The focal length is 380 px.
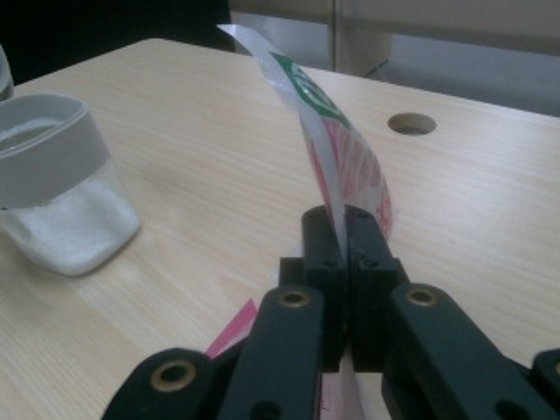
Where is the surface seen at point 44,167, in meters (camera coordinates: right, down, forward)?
(-0.137, -0.025, 0.227)

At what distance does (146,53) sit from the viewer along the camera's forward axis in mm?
649

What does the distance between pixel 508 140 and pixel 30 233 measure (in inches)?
16.01

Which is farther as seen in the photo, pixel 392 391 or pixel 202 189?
pixel 202 189

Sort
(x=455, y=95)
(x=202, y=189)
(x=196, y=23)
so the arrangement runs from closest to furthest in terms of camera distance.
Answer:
(x=202, y=189) < (x=196, y=23) < (x=455, y=95)

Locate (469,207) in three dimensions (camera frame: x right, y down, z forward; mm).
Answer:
(150, -2, 292)

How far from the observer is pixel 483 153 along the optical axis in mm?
345

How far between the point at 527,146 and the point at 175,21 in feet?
3.98

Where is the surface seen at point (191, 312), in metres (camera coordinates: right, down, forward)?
(-0.056, 0.065, 0.245)

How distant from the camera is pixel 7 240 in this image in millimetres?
318

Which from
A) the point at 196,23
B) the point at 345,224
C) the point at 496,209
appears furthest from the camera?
the point at 196,23

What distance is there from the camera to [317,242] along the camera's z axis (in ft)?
0.29

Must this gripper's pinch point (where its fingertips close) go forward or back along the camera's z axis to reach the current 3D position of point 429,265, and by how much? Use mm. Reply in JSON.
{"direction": "forward", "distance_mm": 142}

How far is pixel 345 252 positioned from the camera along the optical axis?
0.09 meters

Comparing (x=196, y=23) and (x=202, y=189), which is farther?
(x=196, y=23)

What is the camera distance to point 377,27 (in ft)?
5.47

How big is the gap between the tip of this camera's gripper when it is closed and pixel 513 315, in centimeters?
17.4

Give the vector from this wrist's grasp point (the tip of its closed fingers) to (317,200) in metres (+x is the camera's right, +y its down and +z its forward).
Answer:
(0.017, -0.015, 0.205)

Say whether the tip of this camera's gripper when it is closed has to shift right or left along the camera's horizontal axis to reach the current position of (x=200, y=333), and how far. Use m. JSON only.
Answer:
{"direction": "left", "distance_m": 0.062}

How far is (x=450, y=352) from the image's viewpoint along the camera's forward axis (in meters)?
0.06

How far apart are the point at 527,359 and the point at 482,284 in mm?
51

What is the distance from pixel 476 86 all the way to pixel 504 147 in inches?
74.16

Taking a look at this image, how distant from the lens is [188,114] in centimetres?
46.1

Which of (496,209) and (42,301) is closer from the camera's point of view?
(42,301)

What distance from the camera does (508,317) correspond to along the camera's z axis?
21.8cm

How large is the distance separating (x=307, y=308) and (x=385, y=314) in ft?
0.05

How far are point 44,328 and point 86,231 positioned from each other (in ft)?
0.21
